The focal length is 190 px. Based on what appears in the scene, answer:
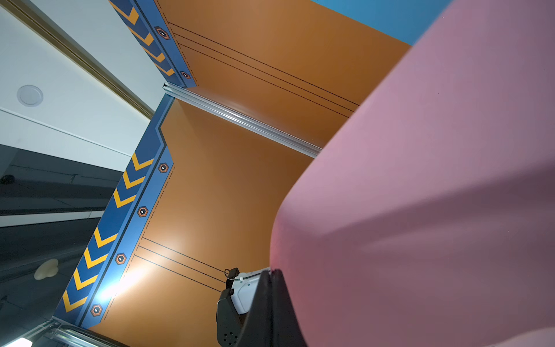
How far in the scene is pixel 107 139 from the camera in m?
1.96

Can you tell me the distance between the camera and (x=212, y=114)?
3.120 ft

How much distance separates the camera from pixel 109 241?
0.83 m

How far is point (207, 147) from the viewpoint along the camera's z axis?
0.93 m

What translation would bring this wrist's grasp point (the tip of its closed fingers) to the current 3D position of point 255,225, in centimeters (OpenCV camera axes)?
(-7.5, 19.1, 79.7)

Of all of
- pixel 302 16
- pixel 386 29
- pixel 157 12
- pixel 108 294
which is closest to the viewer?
pixel 386 29

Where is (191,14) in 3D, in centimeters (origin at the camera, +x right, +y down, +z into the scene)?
(-19.8, -35.6, 48.0)

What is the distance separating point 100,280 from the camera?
81.0cm

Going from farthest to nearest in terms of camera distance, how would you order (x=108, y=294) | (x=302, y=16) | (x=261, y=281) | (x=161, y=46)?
(x=108, y=294), (x=161, y=46), (x=302, y=16), (x=261, y=281)

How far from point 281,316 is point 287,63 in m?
0.53

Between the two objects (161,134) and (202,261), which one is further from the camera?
(161,134)

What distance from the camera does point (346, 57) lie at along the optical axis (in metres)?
0.42

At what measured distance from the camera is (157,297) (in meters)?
0.82

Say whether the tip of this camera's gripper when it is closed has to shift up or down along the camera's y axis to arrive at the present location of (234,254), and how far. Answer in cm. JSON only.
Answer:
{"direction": "down", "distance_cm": 30.2}

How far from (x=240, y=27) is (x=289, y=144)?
55.1 cm

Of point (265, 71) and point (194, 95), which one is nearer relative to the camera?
point (265, 71)

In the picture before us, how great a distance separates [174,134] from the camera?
3.025ft

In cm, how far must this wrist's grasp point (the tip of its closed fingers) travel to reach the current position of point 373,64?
45.8

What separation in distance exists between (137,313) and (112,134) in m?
1.83

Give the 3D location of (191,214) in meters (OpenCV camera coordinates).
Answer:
(-0.362, 0.190, 0.877)

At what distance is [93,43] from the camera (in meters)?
1.52

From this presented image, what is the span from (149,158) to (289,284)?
0.98 metres

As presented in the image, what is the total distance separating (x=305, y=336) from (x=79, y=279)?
112.6cm

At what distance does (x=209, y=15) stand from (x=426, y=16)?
0.43m

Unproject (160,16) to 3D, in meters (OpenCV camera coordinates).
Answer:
(-0.300, -0.386, 0.526)

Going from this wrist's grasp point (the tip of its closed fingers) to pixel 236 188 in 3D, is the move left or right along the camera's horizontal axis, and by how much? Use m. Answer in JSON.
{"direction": "left", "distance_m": 0.163}

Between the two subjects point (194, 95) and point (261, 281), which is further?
point (194, 95)
